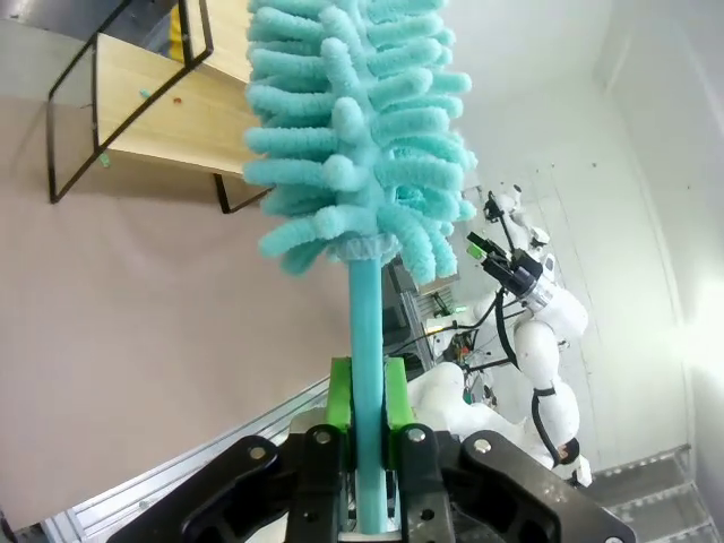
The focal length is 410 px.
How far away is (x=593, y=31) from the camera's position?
7.148ft

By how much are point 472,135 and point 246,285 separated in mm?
3200

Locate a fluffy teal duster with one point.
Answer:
(356, 123)

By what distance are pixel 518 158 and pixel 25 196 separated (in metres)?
3.579

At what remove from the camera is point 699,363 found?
255.6 centimetres

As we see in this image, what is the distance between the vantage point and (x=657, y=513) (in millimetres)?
2352

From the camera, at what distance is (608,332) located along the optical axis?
10.466ft

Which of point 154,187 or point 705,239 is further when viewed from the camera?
point 705,239

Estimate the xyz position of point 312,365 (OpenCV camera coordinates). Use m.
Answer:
(-0.120, 0.210, 0.963)

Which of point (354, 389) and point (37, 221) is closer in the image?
point (354, 389)

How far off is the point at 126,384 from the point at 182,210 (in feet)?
1.144

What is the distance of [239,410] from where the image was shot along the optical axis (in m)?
0.712

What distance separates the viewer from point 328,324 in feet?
3.569

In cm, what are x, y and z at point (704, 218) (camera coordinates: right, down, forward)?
(223.8, -38.9, 200.1)

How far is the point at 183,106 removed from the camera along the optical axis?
0.568 m

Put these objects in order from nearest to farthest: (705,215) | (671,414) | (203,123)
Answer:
(203,123) → (705,215) → (671,414)

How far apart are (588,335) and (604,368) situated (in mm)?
358

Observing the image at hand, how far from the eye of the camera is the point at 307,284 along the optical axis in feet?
3.433
